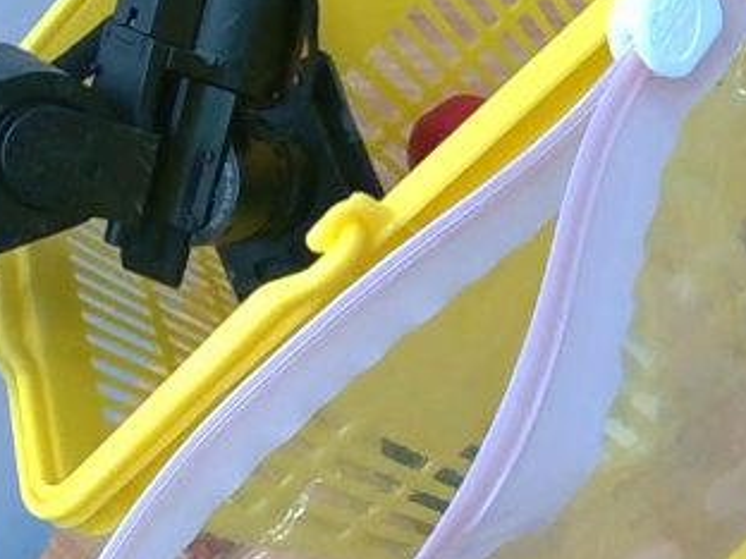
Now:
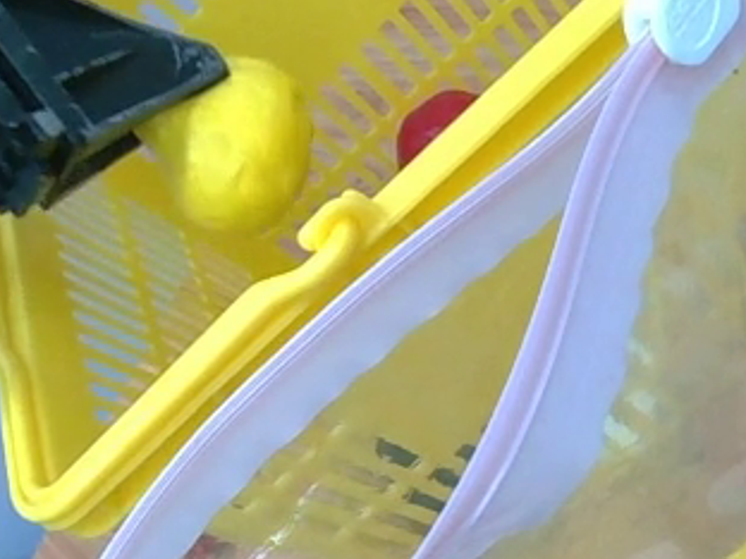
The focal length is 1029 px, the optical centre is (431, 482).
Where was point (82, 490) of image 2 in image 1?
[91, 489]
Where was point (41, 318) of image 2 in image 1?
[51, 319]
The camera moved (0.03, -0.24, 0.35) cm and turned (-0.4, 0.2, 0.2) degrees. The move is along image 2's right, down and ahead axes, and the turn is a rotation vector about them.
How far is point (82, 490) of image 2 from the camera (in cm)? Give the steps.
Same point in image 1: (91, 489)
Lens distortion: small
Corrected for the turn = (91, 489) rotated by (0.4, -0.2, -0.2) degrees = (87, 483)
Parallax in y = 483 - 490 = -7 px, too small to triangulate
Depth by eye ≈ 33.0 cm
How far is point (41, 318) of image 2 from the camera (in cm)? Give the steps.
Same point in image 1: (51, 319)
Lens distortion: small
Corrected for the turn = (51, 319) rotated by (0.4, -0.2, -0.2) degrees = (46, 313)
Parallax in x = 46 - 41 = 5 px, too small to triangulate
Depth by eye ≈ 41.3 cm
